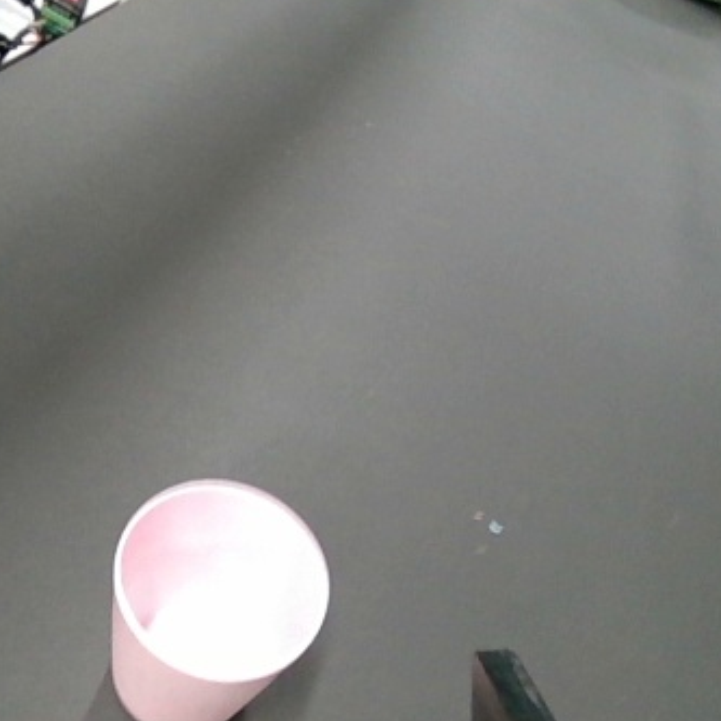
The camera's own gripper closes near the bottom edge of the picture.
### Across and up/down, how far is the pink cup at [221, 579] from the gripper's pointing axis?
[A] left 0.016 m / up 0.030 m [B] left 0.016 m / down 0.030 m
B

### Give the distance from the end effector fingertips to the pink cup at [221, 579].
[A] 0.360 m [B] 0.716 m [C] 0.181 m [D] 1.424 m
C

